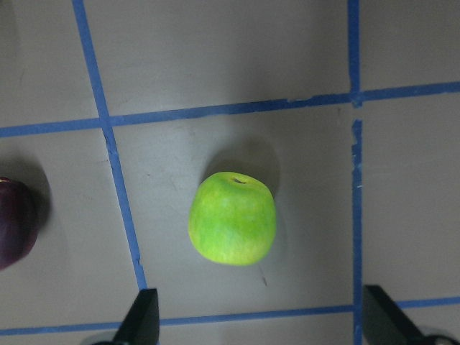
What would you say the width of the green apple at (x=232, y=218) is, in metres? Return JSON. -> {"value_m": 0.075}
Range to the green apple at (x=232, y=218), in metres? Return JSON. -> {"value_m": 0.271}
